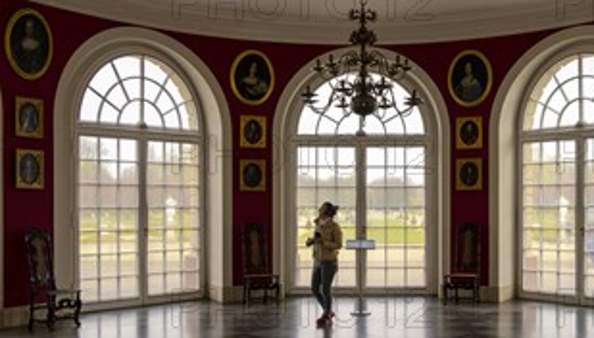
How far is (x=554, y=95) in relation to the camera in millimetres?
11315

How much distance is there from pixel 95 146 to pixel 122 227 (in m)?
1.10

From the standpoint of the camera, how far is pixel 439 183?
39.4ft

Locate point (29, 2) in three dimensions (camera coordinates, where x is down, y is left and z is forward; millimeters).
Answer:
(-1886, 3013, 9829)

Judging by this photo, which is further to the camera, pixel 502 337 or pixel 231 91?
pixel 231 91

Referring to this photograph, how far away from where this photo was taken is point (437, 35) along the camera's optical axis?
1178cm

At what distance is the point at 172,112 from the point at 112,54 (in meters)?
1.24

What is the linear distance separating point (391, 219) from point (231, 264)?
2397mm

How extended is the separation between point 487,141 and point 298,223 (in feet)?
9.64

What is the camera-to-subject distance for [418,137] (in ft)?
40.2

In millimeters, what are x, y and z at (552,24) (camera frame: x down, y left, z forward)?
(-1899, -3345, 10869)

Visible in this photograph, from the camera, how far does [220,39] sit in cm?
1168

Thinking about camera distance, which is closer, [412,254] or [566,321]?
[566,321]

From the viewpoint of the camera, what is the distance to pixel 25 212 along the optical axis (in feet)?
32.4

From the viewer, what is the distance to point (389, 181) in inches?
485

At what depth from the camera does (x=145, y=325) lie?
9.74 m

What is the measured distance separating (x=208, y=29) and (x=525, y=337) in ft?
19.1

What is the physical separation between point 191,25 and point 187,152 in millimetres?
1755

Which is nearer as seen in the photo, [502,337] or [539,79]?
[502,337]

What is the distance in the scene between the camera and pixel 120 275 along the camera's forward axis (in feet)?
36.6

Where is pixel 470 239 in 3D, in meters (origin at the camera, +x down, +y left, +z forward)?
(0.98, -2.41, 11.68)
